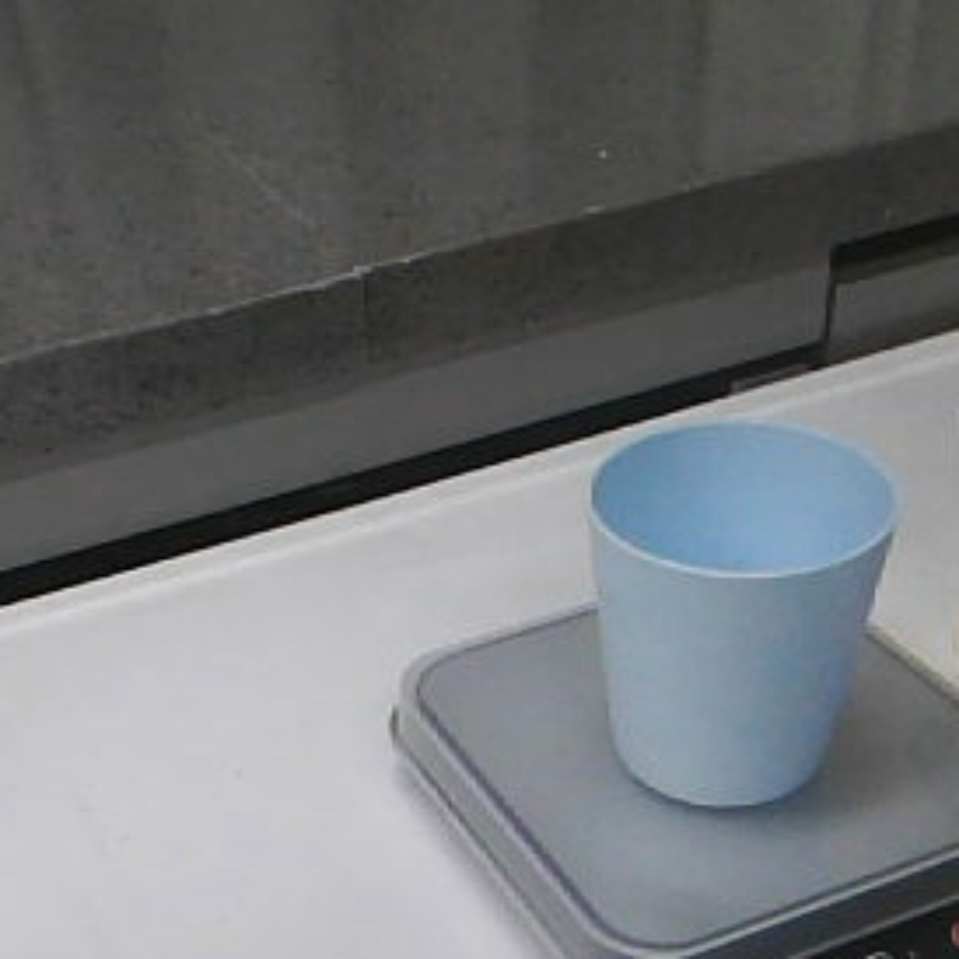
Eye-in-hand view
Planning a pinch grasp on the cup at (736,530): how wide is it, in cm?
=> 6.4
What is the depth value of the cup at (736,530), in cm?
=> 46.5
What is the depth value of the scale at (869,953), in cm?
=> 43.7
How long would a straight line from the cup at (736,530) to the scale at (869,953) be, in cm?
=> 11.7
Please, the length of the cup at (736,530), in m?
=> 0.101
